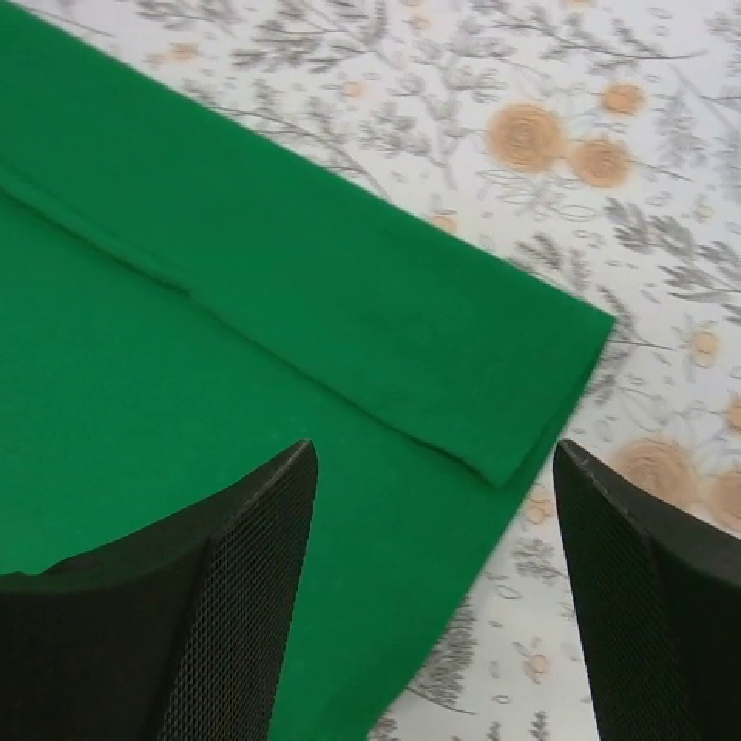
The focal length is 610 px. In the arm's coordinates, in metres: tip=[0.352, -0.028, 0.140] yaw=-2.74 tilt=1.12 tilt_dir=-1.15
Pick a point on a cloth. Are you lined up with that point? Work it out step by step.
Cloth: pixel (148, 258)
Going straight down, the gripper lands at: (443, 488)
Offset right in the picture ≈ -0.145 m
Offset up in the picture ≈ 0.111 m
Picture right, in the arm's axes = (cos(yaw), sin(yaw)) = (cos(-2.74), sin(-2.74)) = (-0.920, -0.391)
Picture up, in the arm's axes = (-sin(yaw), cos(yaw)) = (0.391, -0.920)
Move = offset right · picture right + offset up · picture up = -0.145 · (-0.920, -0.391) + 0.111 · (0.391, -0.920) = (0.177, -0.045) m
New position = tip + move = (0.352, -0.028) + (0.177, -0.045) = (0.529, -0.073) m
Distance to move = √(0.177² + (-0.045)²) = 0.183 m
Lined up (within 0.02 m)? 0.183 ≥ 0.02, so no
